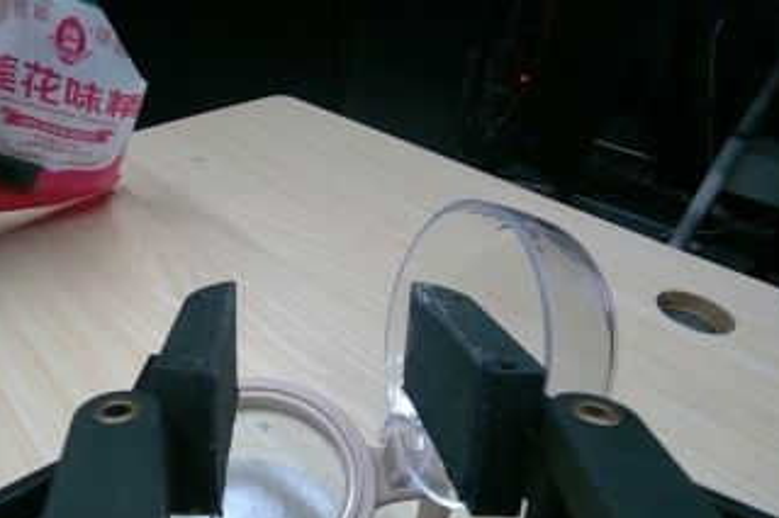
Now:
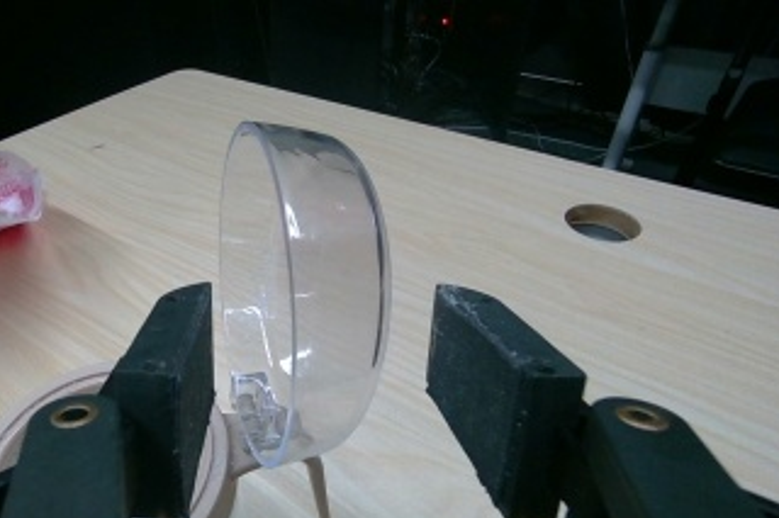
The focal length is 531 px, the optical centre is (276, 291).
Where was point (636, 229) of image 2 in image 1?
[729, 324]
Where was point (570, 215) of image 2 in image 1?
[660, 298]
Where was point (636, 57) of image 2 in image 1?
[719, 142]
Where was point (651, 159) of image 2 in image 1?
[720, 245]
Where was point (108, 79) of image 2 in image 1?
[192, 88]
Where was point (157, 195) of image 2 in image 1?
[254, 215]
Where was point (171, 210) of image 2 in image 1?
[268, 232]
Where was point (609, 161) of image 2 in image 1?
[676, 241]
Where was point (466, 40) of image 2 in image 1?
[543, 100]
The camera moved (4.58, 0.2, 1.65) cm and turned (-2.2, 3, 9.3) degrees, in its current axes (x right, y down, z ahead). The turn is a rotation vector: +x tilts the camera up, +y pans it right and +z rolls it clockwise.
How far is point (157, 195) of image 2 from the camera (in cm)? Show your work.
Match in image 1: (254, 215)
Lens distortion: small
With the camera's turn undone = (254, 215) rotated by (2.2, -3, -9.3) degrees = (212, 201)
Disparity in x = 212 − 157 = 55 px
Pixels from centre = 212 − 276 = -64 px
Depth = (focal length × move right − pixels from centre × move ahead) / disparity = (531 × 4.58 − (-64) × 1.65) / 55 = (2431.98 − (-105.6)) / 55 = 2537.58 / 55 = 46.1 cm
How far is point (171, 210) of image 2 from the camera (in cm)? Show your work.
Match in image 1: (268, 232)
Lens distortion: small
With the camera's turn undone = (268, 232) rotated by (2.2, -3, -9.3) degrees = (229, 216)
Disparity in x = 229 − 171 = 58 px
Pixels from centre = 229 − 276 = -47 px
Depth = (focal length × move right − pixels from centre × move ahead) / disparity = (531 × 4.58 − (-47) × 1.65) / 58 = (2431.98 − (-77.55)) / 58 = 2509.53 / 58 = 43.3 cm
